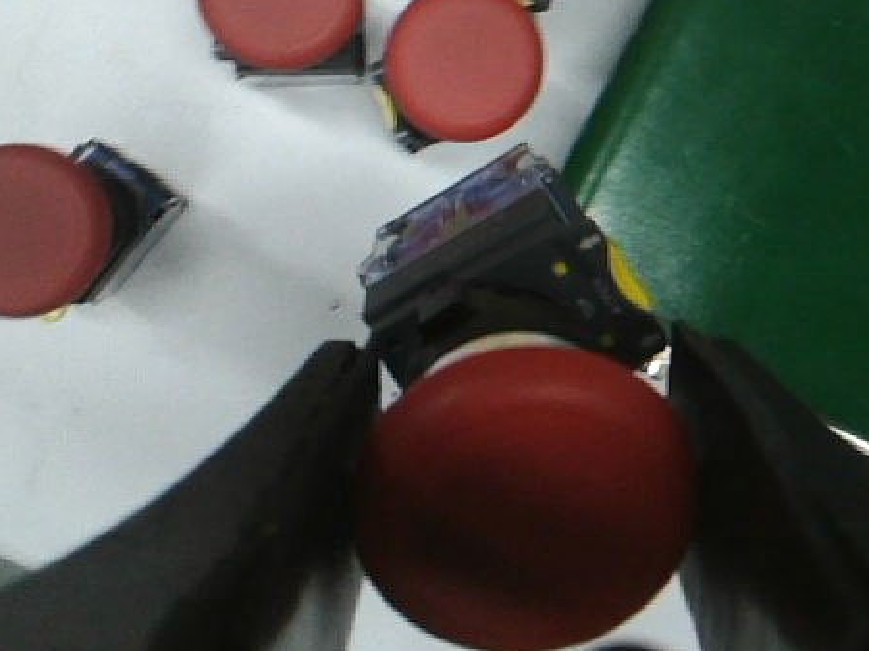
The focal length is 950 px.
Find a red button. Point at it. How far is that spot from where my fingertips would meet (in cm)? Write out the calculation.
Where the fingertips would meet: pixel (516, 460), depth ≈ 11.6 cm
Red button: pixel (20, 218), depth ≈ 21.2 cm
Ahead = object depth - fingertip depth = 21.2 - 11.6 = 9.6 cm
Right of the fingertips ≈ -11.0 cm
Down from the fingertips ≈ -2.7 cm
Straight-line distance = sqrt(ahead^2 + right^2 + down^2) = sqrt(9.6^2 + (-11.0)^2 + (-2.7)^2) = 14.8 cm
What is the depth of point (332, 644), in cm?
9.2
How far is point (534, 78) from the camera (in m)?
0.228
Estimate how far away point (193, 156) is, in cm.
29.0
